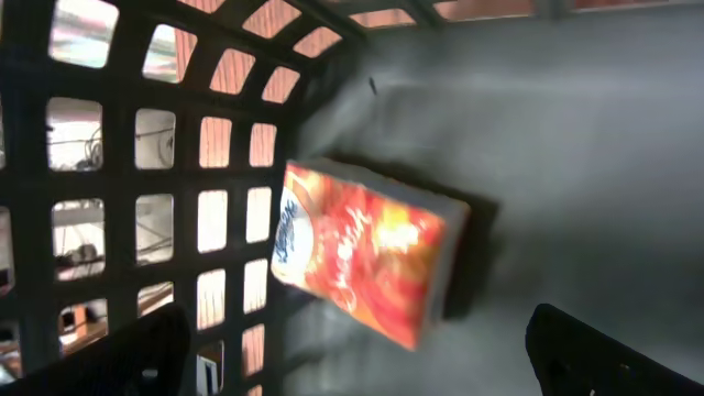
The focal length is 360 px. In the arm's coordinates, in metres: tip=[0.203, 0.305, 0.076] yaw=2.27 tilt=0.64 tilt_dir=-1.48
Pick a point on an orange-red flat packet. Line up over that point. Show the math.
Orange-red flat packet: at (369, 264)
Where the gripper would land: (401, 288)
Offset right in the image ≈ -0.013 m
Offset up in the image ≈ 0.006 m
Image right, in the arm's axes = (cos(yaw), sin(yaw)) = (cos(2.27), sin(2.27)) = (-0.644, 0.765)
Image up, in the arm's axes = (-sin(yaw), cos(yaw)) = (-0.765, -0.644)
Move = offset right * image right + offset up * image up = -0.013 * (-0.644, 0.765) + 0.006 * (-0.765, -0.644) = (0.004, -0.014) m
Target = tip + move = (0.203, 0.305) + (0.004, -0.014) = (0.207, 0.291) m
Length of the move = sqrt(0.004^2 + (-0.014)^2) = 0.015 m
Lined up before the move (within 0.02 m)? 0.015 < 0.02, so yes
